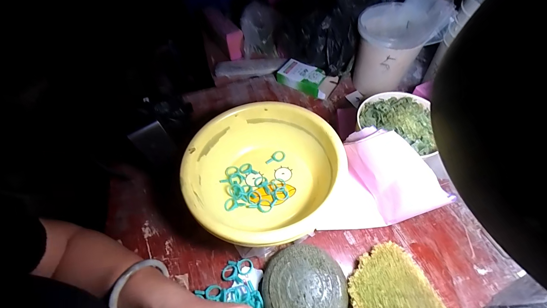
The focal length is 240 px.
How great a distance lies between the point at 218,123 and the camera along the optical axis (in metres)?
0.388

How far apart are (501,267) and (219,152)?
1.431 feet

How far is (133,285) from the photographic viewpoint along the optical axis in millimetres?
267

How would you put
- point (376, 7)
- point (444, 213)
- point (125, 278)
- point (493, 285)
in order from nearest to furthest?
point (125, 278)
point (493, 285)
point (444, 213)
point (376, 7)

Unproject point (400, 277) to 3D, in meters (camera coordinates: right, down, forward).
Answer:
(0.155, 0.151, 0.291)

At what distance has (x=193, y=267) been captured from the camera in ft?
1.127

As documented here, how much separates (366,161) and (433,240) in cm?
16.0

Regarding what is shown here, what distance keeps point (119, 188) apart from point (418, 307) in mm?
475

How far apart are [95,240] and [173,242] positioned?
9.8 centimetres

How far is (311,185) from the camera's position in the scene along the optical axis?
1.256 ft

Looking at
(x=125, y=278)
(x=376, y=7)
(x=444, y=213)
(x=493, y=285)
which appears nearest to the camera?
(x=125, y=278)

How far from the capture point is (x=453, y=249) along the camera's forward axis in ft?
1.112

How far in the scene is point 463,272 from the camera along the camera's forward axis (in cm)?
32.1

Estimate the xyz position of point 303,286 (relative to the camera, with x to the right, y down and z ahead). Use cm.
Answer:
(3.7, 16.3, 29.3)

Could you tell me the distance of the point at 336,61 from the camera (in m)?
0.477

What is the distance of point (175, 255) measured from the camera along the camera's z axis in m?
0.353

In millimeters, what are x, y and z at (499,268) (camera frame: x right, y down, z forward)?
(306, 155, 322)

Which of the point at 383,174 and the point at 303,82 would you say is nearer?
the point at 383,174

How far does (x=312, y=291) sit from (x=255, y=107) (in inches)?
11.06

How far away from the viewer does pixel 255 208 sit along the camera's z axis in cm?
36.8

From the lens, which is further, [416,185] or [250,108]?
[250,108]

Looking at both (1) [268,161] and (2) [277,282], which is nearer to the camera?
(2) [277,282]

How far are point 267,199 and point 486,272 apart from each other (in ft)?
1.027
